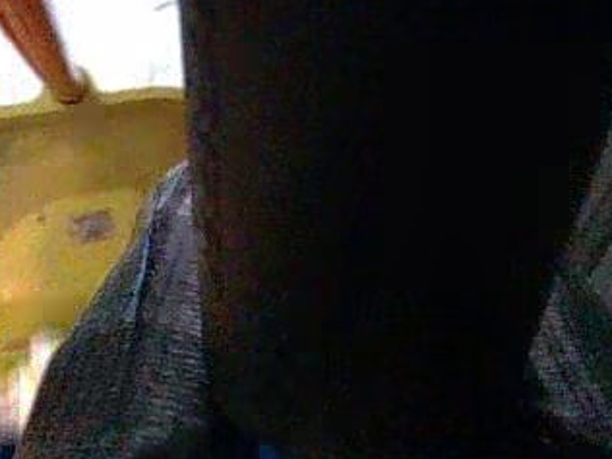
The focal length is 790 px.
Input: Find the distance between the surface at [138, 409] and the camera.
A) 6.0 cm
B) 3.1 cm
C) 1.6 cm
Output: A
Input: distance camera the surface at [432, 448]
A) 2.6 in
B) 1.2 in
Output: A
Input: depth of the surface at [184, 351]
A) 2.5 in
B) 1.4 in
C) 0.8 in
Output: A
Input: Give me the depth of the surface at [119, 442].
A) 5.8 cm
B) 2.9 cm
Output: A
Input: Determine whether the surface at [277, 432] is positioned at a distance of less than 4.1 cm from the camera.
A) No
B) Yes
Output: A
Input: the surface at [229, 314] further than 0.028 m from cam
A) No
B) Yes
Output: B
